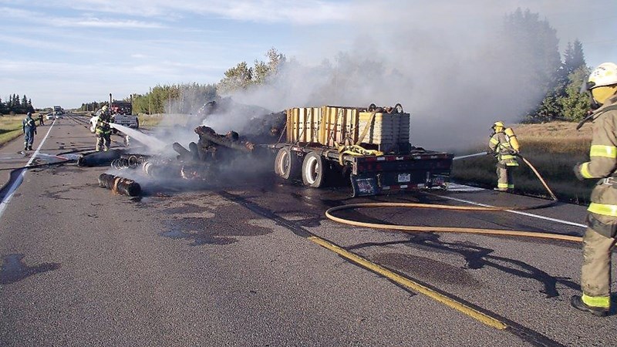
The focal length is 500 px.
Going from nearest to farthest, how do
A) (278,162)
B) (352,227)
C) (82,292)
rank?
(82,292), (352,227), (278,162)

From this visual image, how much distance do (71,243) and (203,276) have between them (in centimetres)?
249

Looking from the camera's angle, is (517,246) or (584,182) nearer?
(517,246)

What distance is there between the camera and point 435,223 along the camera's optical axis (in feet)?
25.5

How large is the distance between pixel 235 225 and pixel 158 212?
72.3 inches

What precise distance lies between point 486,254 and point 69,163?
1488 centimetres

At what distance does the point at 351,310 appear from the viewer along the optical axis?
4316mm

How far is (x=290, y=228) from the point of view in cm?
743

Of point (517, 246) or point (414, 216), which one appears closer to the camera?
point (517, 246)

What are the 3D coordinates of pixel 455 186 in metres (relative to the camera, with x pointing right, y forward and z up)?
(3.51, 11.97, -0.30)

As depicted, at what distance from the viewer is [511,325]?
13.1ft

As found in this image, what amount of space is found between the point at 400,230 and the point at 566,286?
8.59 ft

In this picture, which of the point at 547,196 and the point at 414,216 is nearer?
the point at 414,216

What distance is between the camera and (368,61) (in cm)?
1811

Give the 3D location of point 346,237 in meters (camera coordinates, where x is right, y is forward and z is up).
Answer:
(0.52, 6.83, -0.88)

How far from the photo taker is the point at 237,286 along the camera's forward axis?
4.94 m

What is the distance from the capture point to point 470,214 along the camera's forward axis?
27.8 ft

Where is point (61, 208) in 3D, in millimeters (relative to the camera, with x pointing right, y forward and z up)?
(-4521, 9164, -642)

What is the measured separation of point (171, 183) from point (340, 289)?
8058 mm

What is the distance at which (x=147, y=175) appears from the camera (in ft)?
41.9

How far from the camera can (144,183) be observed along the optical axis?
463 inches

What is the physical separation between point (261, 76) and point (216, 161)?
17.3 metres

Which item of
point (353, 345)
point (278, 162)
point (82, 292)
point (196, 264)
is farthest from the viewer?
point (278, 162)
